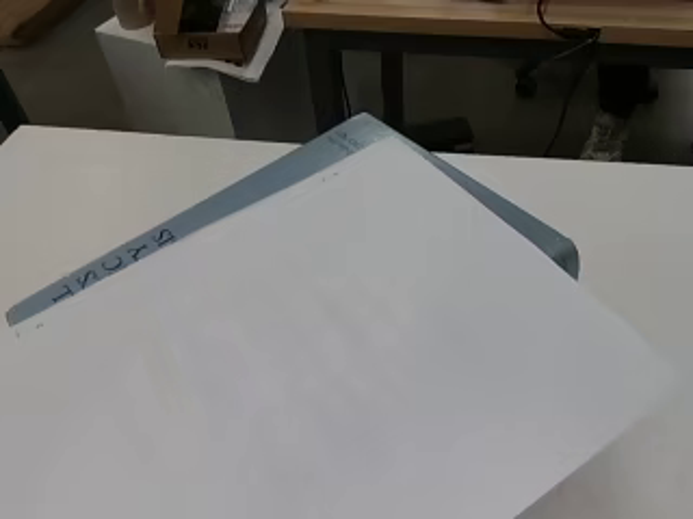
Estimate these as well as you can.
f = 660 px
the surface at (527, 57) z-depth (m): 1.095
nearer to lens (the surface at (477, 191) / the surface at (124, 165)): surface at (477, 191)
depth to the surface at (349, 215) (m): 0.334
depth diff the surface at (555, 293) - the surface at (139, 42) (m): -1.234
